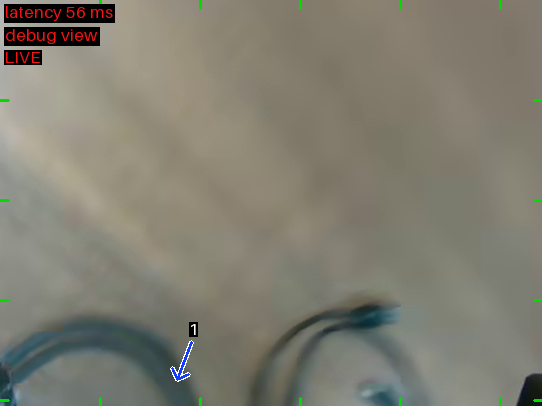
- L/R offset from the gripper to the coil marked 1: Left: 4 cm.
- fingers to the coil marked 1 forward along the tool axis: 11 cm.
